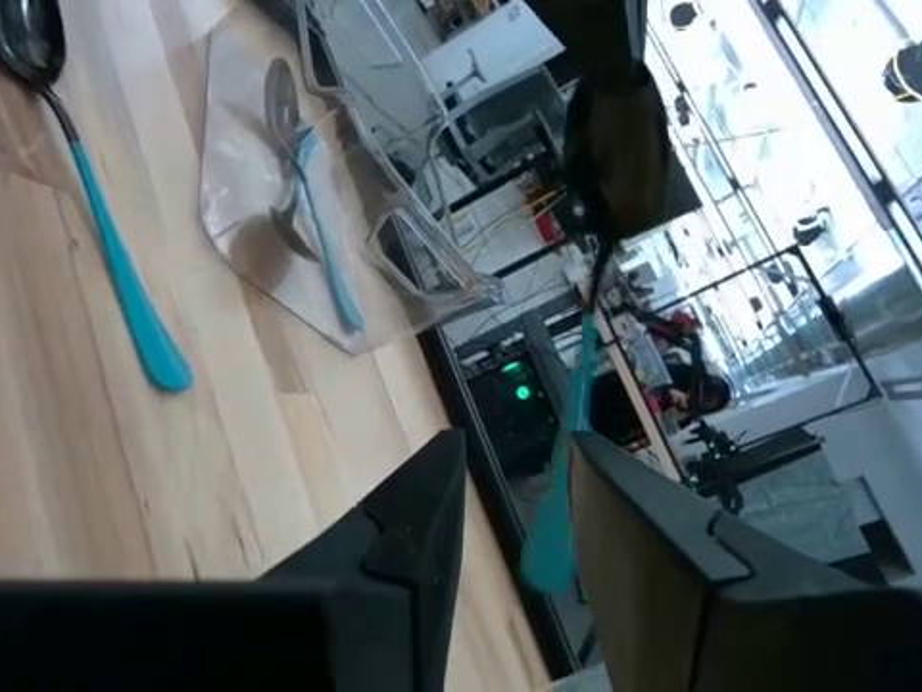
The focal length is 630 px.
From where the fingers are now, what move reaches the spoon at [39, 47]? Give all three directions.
Left by 0.182 meters, then up by 0.083 meters, then forward by 0.183 meters.
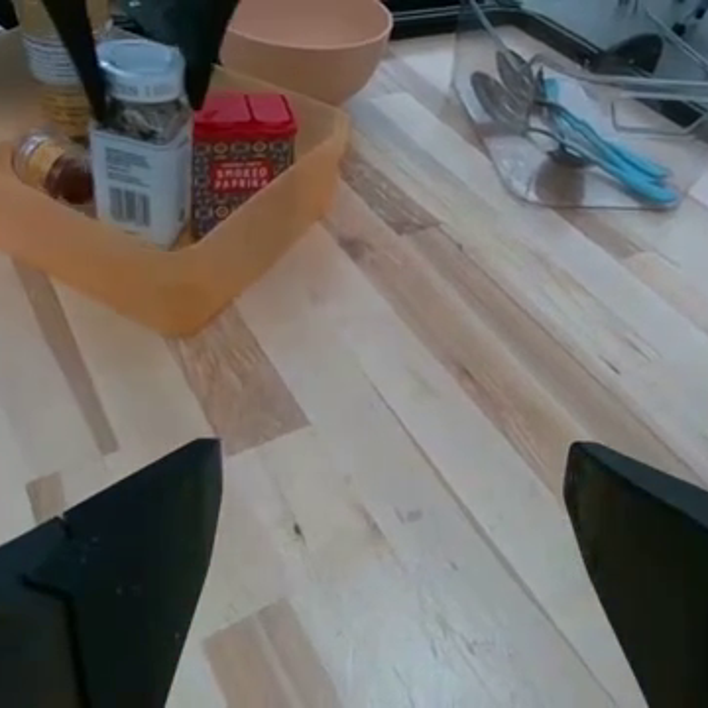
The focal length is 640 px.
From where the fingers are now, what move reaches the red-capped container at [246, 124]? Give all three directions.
Left by 0.063 meters, then up by 0.052 meters, then forward by 0.293 meters.
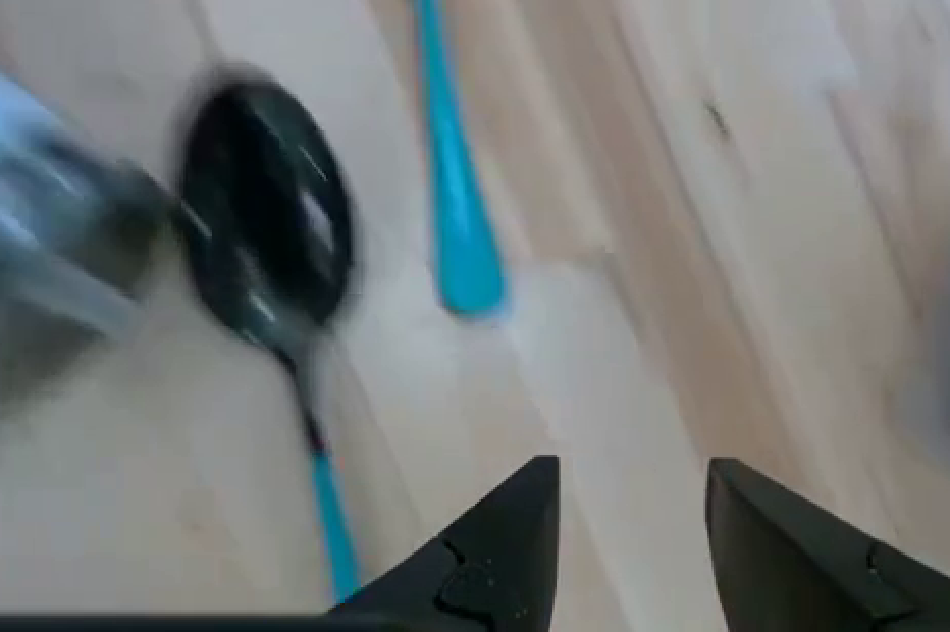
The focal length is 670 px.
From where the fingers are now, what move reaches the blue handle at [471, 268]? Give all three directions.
Left by 0.040 meters, then up by 0.016 meters, then forward by 0.095 meters.
